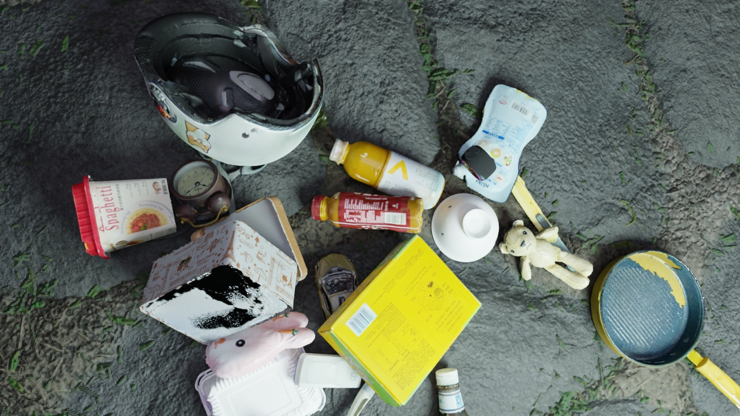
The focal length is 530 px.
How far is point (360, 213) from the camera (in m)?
0.814
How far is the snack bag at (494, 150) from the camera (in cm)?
91.5
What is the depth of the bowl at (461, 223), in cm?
87.7
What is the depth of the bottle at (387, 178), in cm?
86.5
